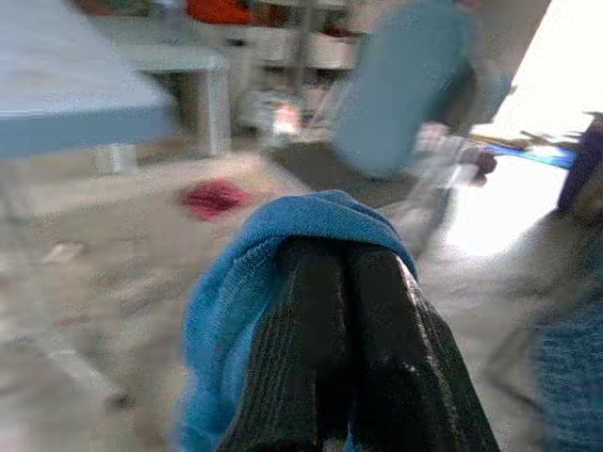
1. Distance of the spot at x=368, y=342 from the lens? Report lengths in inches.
2.4 inches.
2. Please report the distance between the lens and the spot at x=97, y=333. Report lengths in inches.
37.5 inches.
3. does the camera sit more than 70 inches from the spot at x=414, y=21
No.
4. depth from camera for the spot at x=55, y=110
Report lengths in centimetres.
36.0 centimetres.
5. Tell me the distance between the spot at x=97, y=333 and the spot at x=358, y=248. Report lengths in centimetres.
104.7 centimetres.
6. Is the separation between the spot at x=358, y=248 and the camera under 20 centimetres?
Yes.
